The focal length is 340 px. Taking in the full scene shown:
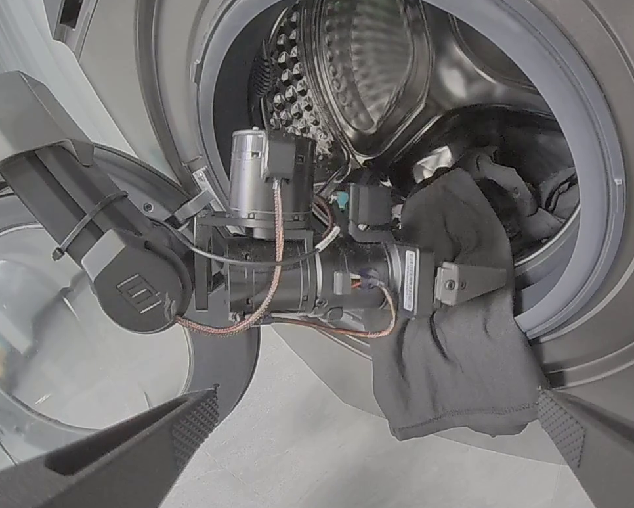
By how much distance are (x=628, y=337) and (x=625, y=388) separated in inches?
2.77

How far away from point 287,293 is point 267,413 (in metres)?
0.662

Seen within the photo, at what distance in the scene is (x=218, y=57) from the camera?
0.681ft

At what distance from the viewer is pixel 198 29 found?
208 mm

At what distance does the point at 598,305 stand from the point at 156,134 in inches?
15.93

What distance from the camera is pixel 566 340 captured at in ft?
0.689

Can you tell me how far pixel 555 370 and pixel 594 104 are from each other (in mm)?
229

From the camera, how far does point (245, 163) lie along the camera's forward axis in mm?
199

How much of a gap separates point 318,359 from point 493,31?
0.493 m

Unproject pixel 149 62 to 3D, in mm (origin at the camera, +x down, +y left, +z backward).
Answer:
(-160, 150, -257)

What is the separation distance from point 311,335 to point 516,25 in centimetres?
42.3

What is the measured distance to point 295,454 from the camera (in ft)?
2.111

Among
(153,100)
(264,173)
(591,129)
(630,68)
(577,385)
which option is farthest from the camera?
(153,100)

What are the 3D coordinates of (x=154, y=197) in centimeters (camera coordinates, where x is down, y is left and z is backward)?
(-5.3, 16.1, -32.3)

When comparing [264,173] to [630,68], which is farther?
[264,173]

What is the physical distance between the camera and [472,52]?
1.107ft

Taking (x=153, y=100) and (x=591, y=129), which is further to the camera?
(x=153, y=100)

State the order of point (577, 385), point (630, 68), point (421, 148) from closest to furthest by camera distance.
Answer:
point (630, 68), point (577, 385), point (421, 148)

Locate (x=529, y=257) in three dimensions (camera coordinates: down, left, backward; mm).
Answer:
(6, -187, -265)

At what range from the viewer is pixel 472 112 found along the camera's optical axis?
398 millimetres

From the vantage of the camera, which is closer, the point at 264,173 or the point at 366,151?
the point at 264,173

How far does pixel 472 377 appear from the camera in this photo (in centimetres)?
26.7

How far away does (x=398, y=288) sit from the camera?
0.771 ft
